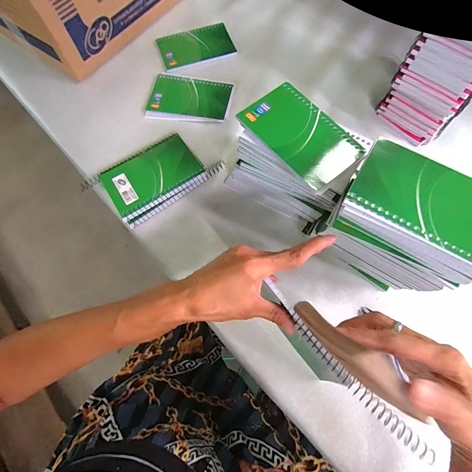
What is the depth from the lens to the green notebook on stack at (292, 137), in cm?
31.4
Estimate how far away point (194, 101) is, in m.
0.454
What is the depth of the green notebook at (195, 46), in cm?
49.5
